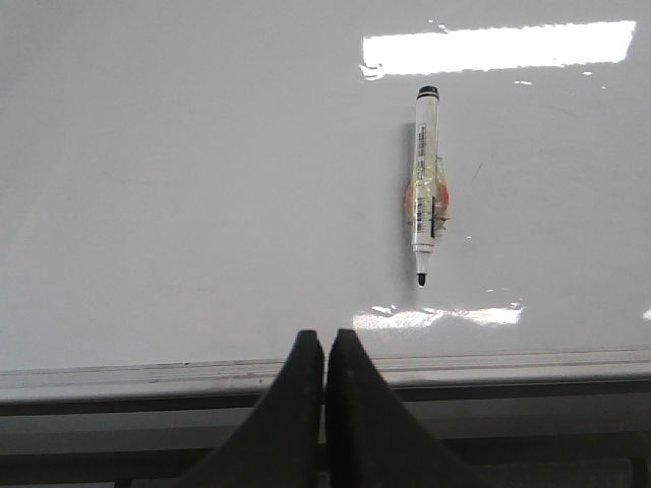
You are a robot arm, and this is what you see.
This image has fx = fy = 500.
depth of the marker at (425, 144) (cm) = 34
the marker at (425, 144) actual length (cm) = 13
